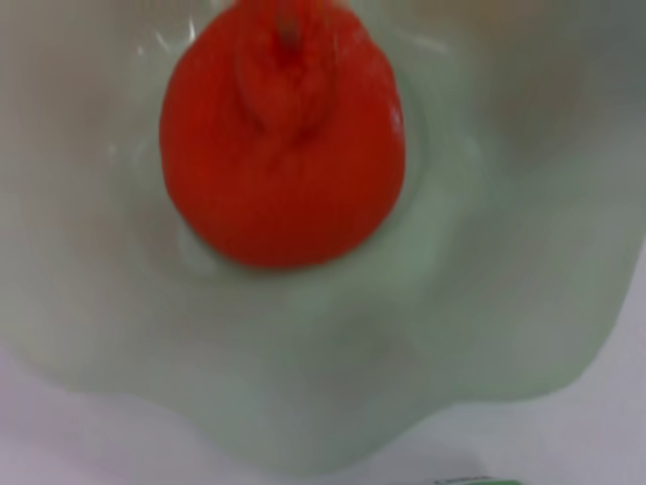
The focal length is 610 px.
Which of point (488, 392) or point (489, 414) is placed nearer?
point (488, 392)

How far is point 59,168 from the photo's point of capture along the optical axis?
0.21 metres

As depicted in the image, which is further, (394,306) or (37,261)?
(394,306)

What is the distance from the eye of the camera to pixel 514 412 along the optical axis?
20.6 cm

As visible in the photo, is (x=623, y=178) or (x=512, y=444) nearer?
(x=623, y=178)

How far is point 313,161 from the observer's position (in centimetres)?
17.6

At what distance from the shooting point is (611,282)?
168 millimetres

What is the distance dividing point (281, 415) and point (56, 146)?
0.386ft

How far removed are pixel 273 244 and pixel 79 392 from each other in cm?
8.5

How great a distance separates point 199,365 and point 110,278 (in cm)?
4.6

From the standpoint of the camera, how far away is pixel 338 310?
0.699 feet

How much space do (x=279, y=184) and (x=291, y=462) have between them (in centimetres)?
7.6

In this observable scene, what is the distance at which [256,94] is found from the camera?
162 millimetres

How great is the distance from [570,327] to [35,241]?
156 millimetres

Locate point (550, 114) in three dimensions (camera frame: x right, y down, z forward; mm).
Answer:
(79, -44, 210)

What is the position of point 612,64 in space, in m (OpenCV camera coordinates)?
(0.092, -0.056, 0.193)

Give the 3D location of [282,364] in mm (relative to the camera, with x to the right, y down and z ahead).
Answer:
(-11, 37, 193)

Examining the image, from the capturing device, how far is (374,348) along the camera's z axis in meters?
0.19

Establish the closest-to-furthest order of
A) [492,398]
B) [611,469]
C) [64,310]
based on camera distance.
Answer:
[492,398] < [64,310] < [611,469]

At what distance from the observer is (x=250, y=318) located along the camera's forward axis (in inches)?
8.34

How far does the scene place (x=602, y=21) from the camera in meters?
0.20

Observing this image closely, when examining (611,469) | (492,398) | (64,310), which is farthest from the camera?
(611,469)
